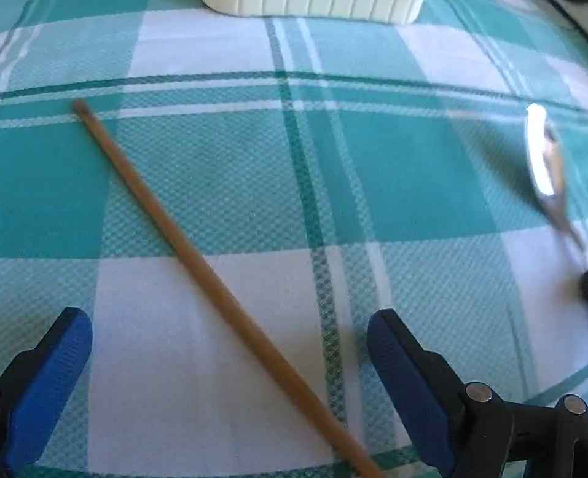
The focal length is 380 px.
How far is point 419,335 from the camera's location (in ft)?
0.43

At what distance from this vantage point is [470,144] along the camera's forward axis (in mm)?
185

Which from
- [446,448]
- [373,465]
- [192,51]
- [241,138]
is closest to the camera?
[446,448]

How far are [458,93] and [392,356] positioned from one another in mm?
174

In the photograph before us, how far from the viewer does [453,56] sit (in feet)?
0.75

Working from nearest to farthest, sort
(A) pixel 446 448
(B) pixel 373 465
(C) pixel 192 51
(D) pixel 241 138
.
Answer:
(A) pixel 446 448
(B) pixel 373 465
(D) pixel 241 138
(C) pixel 192 51

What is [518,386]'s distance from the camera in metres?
0.13

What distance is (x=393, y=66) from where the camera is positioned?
205 mm

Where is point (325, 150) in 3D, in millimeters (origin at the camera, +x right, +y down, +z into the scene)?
(14, -38, 163)

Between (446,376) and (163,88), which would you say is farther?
(163,88)

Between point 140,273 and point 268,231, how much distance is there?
0.05 m

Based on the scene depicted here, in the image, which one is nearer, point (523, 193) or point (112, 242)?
point (112, 242)

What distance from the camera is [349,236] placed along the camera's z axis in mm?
144

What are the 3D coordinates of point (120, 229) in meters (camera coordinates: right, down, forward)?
(-0.063, -0.003, 0.129)

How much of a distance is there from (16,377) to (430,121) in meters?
0.20

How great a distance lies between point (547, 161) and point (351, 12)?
0.15 meters

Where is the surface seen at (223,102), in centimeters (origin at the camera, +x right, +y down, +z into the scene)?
(-3.2, -6.4, 16.7)

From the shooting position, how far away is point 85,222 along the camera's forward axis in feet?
0.42

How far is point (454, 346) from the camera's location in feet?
0.43

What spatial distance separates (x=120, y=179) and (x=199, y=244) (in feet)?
0.14

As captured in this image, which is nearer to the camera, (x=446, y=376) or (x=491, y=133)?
(x=446, y=376)

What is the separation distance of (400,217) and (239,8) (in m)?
0.16

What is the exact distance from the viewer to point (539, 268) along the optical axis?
157 mm
